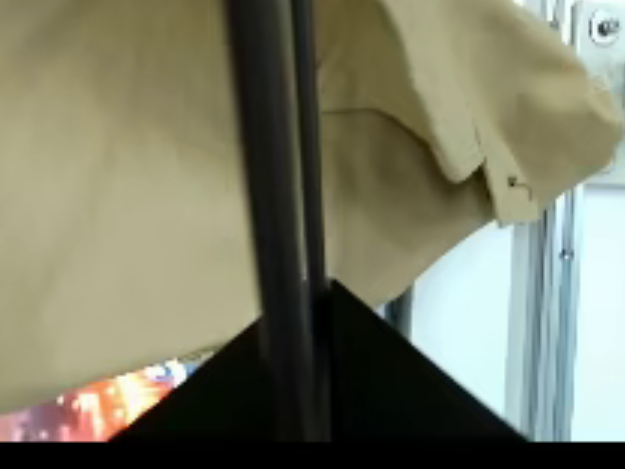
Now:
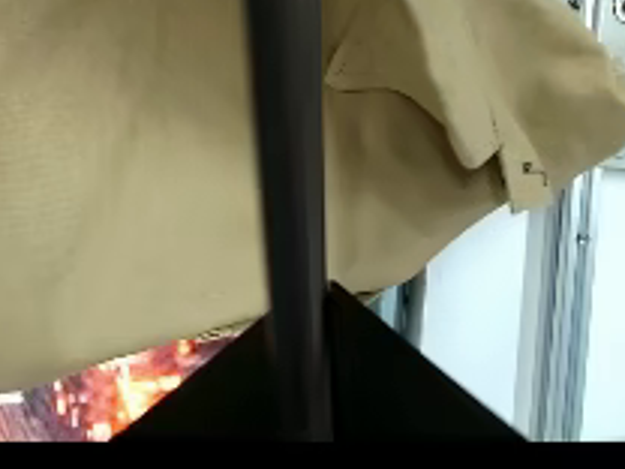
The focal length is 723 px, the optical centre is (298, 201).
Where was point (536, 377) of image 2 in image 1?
[524, 391]
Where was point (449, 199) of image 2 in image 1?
[432, 220]
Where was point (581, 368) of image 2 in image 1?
[569, 382]
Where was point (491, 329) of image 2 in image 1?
[479, 345]
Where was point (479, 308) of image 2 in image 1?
[466, 325]
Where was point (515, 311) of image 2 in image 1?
[502, 327]
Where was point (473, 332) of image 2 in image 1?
[461, 348]
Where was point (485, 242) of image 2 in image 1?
[471, 260]
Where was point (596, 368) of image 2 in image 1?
[583, 381]
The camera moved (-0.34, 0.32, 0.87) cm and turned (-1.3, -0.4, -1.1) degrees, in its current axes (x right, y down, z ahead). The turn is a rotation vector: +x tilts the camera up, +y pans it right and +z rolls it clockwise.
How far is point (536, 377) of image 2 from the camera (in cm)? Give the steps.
Same point in image 1: (524, 391)
Lens distortion: small
Without the rotation = (524, 391) rotated by (1.3, 0.4, 1.1) degrees = (525, 378)
Shift in x = 525 - 536 = -11 px
Pixels from centre = 525 - 298 = 227 px
Depth = (focal length * move right - pixels from centre * move ahead) / shift = (723 * (-0.34) - 227 * 0.87) / (-11) = (-245.82 - 197.49) / (-11) = -443.31 / (-11) = 40.3 cm
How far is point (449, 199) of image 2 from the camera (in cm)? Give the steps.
Same point in image 1: (432, 220)
Lens distortion: small
Without the rotation = (432, 220) rotated by (1.3, 0.4, 1.1) degrees = (437, 206)
Shift in x = 437 - 449 = -12 px
Pixels from centre = 437 - 298 = 139 px
Depth = (focal length * move right - pixels from centre * move ahead) / shift = (723 * (-0.34) - 139 * 0.87) / (-12) = (-245.82 - 120.93) / (-12) = -366.75 / (-12) = 30.6 cm
